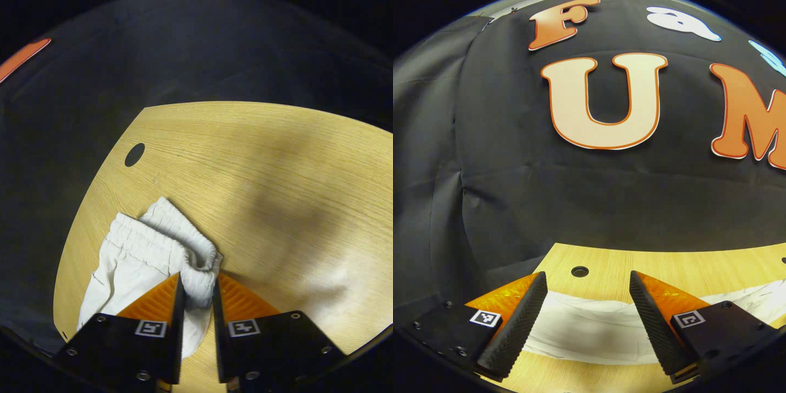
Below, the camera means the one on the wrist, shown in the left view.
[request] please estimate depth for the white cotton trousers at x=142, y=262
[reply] 17.5cm
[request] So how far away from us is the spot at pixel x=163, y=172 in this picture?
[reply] 25.0cm
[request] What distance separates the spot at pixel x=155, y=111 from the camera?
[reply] 39.3cm
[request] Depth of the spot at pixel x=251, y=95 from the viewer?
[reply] 45.3cm
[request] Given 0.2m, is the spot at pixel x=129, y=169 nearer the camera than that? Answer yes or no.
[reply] No
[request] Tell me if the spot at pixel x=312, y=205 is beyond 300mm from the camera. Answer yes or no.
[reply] No
